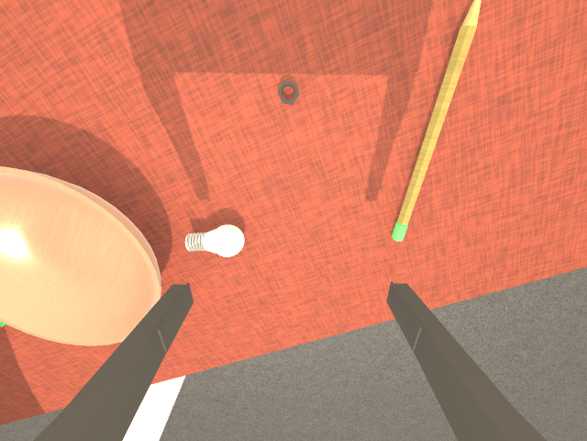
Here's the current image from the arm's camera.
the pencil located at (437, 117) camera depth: 11 centimeters
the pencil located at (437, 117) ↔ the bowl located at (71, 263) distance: 25 centimeters
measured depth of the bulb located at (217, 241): 13 centimeters
